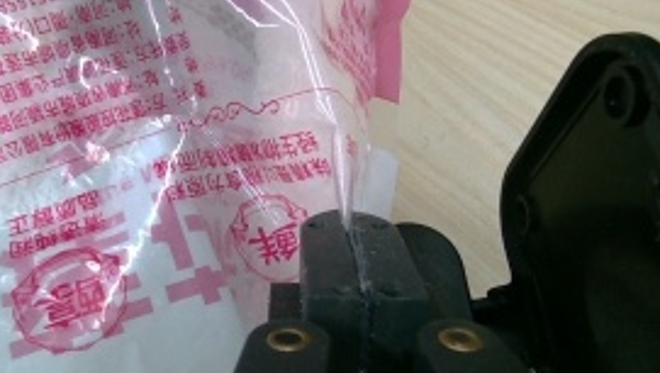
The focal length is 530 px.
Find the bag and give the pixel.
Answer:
(86, 159)

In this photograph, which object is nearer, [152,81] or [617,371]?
[617,371]

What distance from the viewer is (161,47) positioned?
0.131 meters

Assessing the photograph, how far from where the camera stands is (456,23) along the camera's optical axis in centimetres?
29.1

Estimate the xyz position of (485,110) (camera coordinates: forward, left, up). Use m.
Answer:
(0.265, -0.075, 0.036)

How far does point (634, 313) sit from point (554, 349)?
21 mm

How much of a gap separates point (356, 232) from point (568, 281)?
5.1 cm

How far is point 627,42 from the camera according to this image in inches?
3.41

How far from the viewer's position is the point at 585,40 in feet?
0.880

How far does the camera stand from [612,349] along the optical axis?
0.305 ft

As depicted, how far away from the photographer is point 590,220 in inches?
4.19

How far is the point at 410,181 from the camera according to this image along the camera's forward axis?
0.851 ft

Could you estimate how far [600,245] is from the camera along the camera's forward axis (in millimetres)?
104

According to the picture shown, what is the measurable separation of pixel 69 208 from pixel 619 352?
4.64 inches

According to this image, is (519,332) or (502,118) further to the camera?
(502,118)

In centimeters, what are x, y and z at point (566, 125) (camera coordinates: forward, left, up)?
(11.2, -4.8, 1.2)

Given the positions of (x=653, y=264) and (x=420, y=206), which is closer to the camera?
(x=653, y=264)

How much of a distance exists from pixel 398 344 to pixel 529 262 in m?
0.070
